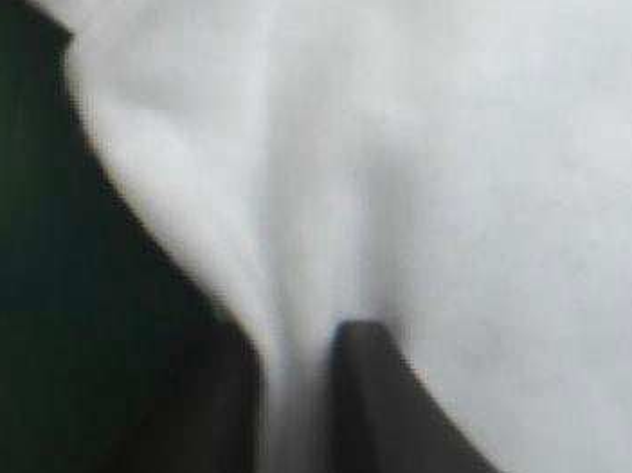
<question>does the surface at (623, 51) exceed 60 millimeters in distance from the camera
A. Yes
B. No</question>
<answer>A</answer>
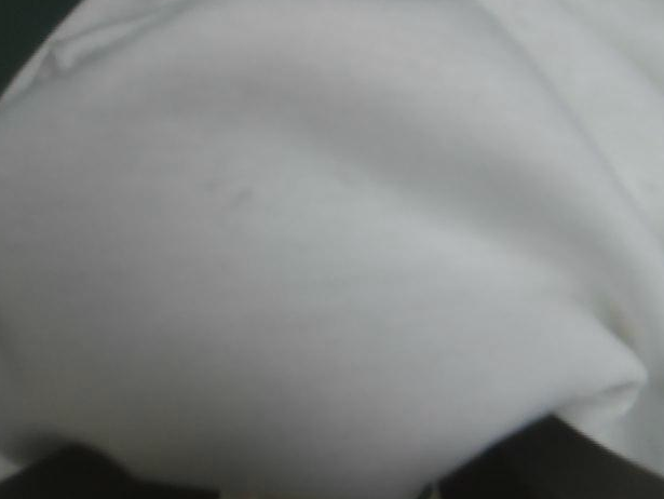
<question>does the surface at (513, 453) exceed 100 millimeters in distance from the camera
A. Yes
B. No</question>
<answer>B</answer>
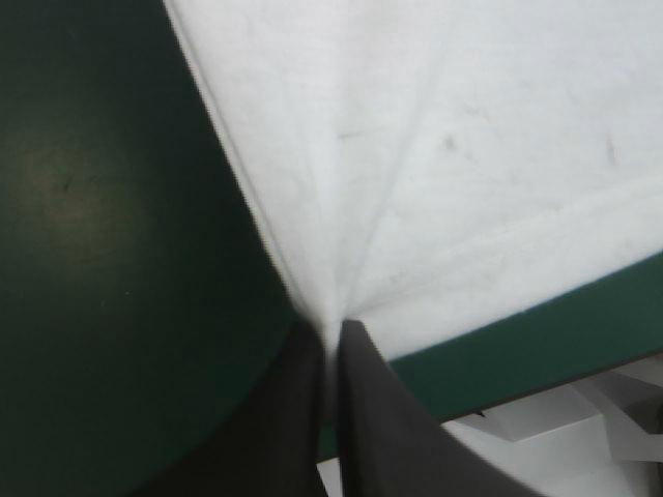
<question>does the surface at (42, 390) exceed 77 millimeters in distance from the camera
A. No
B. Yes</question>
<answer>B</answer>
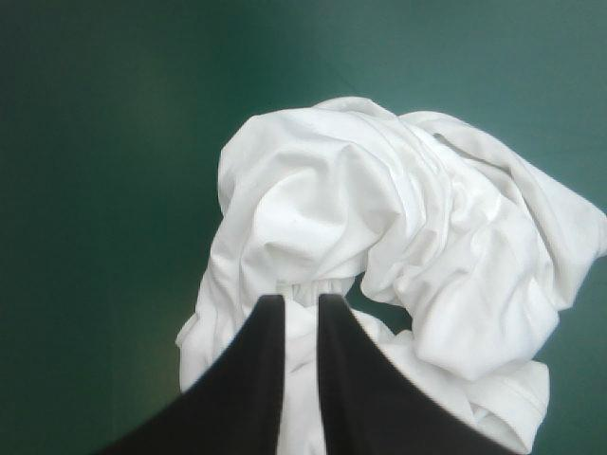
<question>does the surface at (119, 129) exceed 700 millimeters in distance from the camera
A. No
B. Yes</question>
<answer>A</answer>
